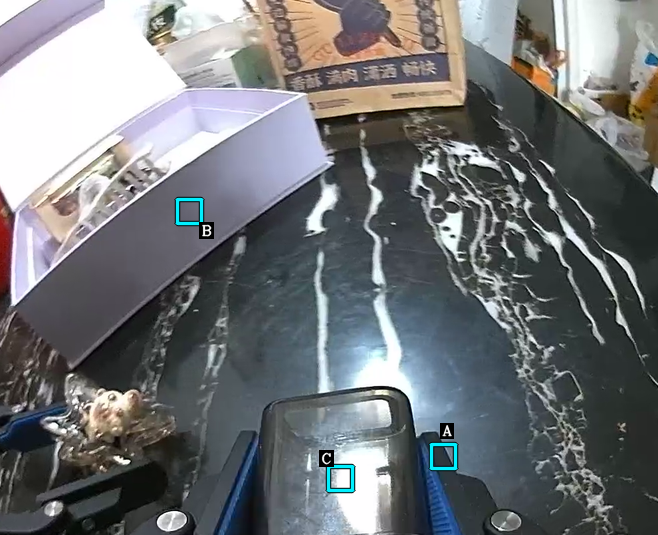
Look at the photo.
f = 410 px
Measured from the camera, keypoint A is 92 millimeters away.
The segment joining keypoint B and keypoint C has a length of 188 millimeters.
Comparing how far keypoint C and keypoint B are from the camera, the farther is keypoint B.
